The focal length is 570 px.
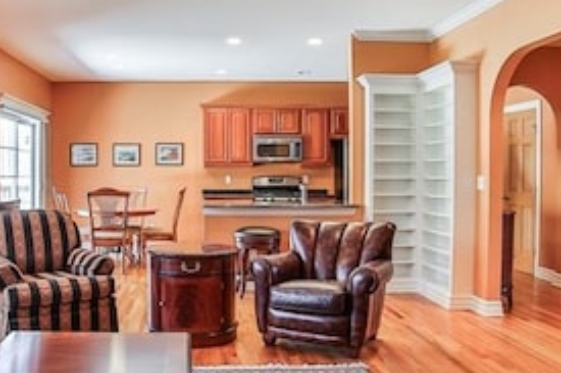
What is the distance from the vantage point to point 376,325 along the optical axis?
4.00m

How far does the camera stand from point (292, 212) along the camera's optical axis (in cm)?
589

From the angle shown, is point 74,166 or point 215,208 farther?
point 74,166

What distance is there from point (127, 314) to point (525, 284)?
167 inches

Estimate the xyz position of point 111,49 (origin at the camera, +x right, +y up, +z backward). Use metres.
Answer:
(-1.94, 1.55, -6.25)

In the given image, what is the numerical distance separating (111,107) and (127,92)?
328 millimetres

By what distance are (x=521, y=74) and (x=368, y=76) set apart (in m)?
1.80

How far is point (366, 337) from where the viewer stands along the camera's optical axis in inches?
149

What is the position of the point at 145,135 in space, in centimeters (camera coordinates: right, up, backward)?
(-207, 77, -842)

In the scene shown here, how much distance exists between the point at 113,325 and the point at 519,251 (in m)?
5.34

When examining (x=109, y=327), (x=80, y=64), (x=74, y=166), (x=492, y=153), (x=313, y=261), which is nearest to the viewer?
(x=109, y=327)

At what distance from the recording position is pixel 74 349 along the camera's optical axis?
223cm

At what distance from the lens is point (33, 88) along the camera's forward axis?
7.26m

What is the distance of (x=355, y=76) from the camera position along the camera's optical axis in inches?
234

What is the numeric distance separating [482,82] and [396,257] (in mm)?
1913

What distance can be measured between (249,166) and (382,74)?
326 cm

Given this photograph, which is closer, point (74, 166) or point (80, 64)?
point (80, 64)

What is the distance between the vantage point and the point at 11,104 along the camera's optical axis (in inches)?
246

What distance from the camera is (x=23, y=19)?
190 inches

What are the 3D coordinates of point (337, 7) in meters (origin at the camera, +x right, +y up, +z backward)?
(0.44, 1.52, -4.97)

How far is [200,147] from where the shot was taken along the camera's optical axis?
857 centimetres

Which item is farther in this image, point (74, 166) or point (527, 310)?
point (74, 166)

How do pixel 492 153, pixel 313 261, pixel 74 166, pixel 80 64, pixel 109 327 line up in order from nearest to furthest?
pixel 109 327 → pixel 313 261 → pixel 492 153 → pixel 80 64 → pixel 74 166
